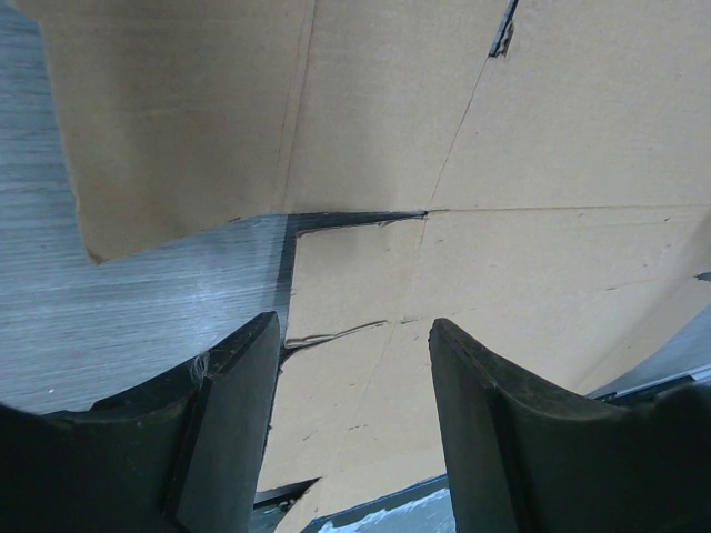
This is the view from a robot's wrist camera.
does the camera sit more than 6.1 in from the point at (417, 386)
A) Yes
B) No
A
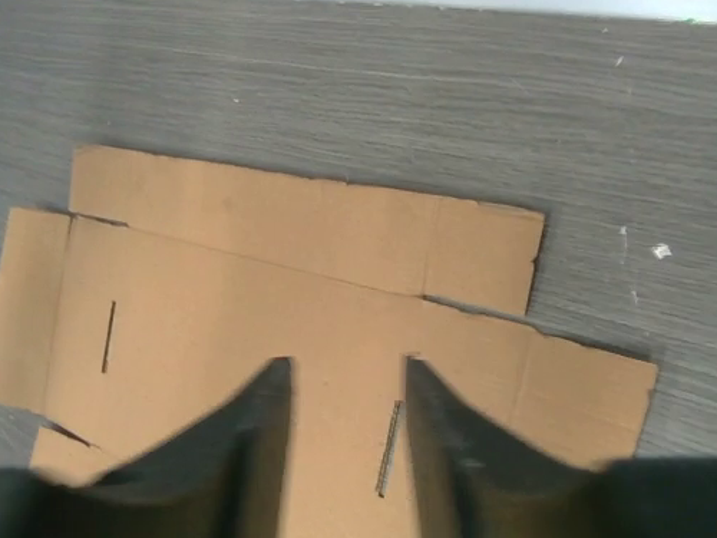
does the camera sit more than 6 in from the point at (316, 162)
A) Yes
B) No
A
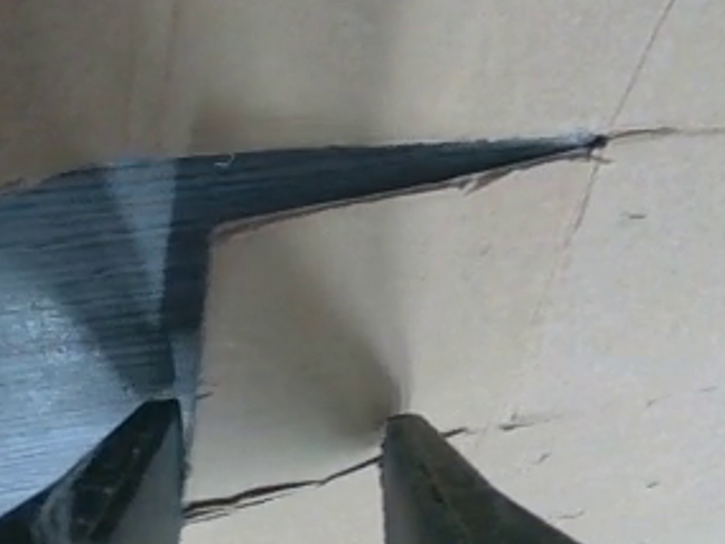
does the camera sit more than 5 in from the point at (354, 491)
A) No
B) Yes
B
